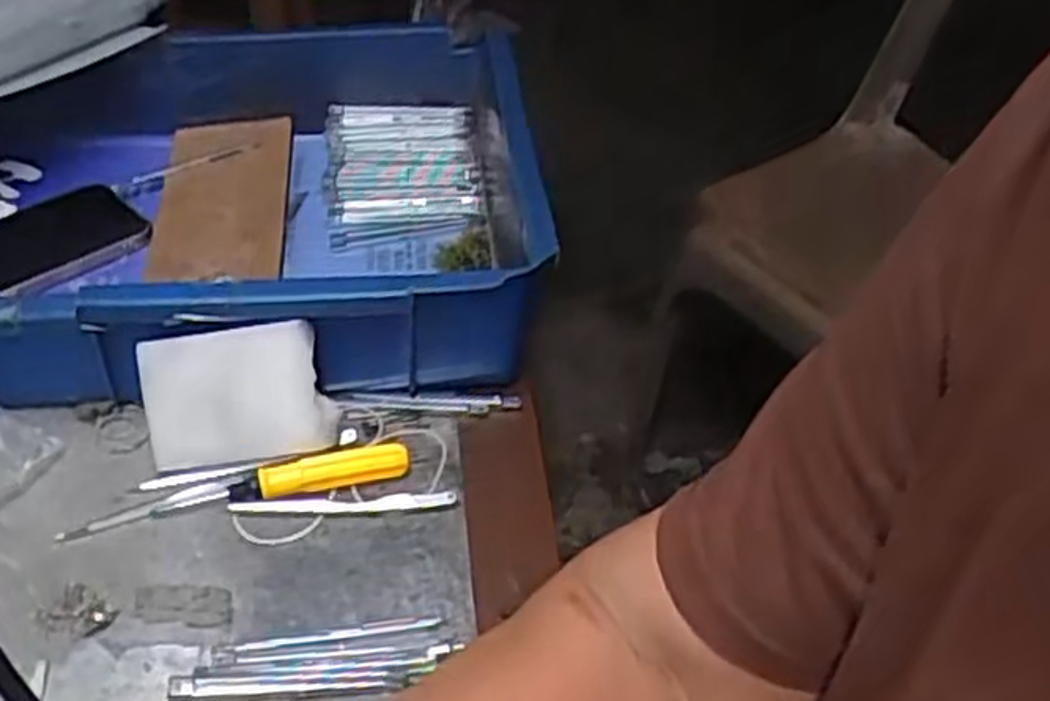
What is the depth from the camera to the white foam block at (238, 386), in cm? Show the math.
Edge pixels: (148, 437), (337, 408)
Physical size across the view ~ 8.8 cm
Size in pixels = sqrt((337 - 148)**2 + (437 - 408)**2) = 191 px
Focal length ~ 1040 px
Distance from the camera = focal length * physical size / size in pixels = 1040 * 8.8 / 191 = 47.9 cm
